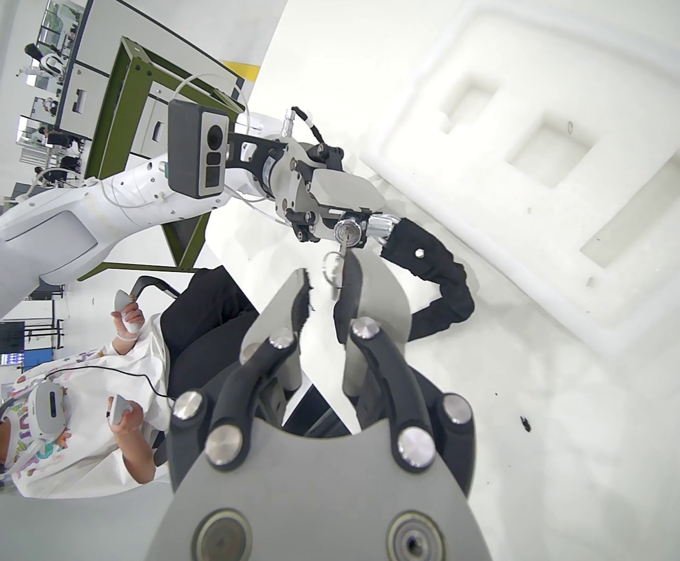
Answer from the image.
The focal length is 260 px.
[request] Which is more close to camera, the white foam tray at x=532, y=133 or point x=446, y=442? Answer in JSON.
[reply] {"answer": "point x=446, y=442"}
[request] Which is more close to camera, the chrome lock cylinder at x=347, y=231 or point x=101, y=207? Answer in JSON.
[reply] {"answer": "chrome lock cylinder at x=347, y=231"}
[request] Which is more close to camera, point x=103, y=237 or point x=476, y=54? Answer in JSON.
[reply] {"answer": "point x=476, y=54"}
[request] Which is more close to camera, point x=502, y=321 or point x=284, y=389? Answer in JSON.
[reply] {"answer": "point x=284, y=389"}
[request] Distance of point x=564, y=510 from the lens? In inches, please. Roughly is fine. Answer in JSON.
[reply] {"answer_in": 8}
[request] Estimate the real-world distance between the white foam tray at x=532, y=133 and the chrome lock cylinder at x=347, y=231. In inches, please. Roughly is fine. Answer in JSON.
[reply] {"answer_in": 8}
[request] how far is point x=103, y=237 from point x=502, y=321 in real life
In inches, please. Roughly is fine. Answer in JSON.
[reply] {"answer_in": 20}
